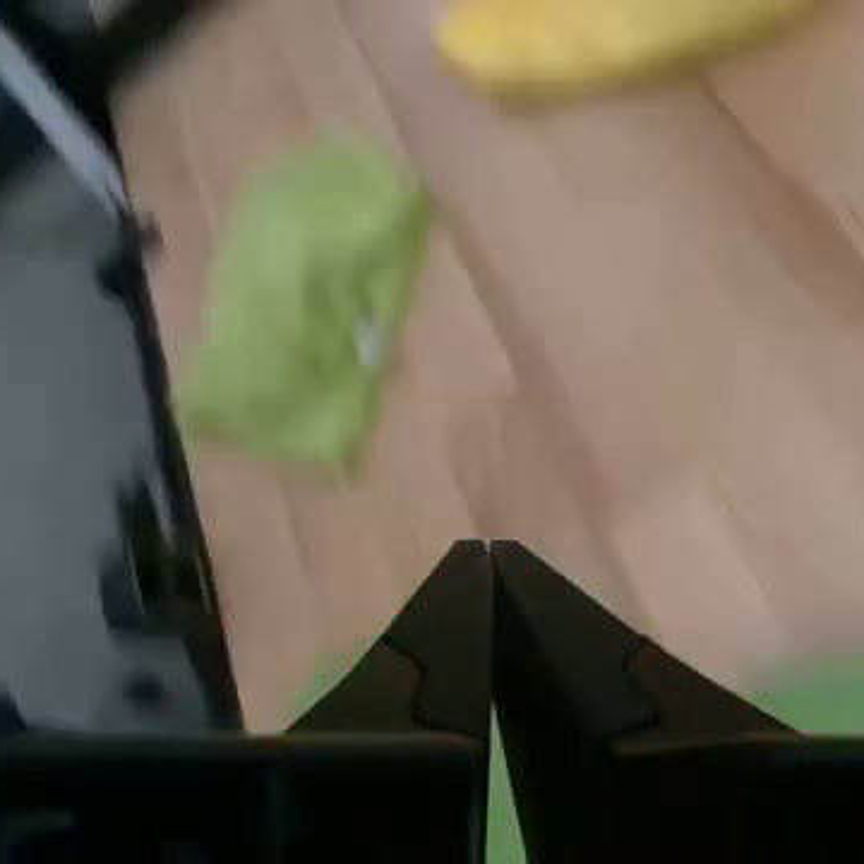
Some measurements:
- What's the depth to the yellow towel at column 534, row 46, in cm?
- 38.7 centimetres
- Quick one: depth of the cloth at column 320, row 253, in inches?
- 16.0 inches
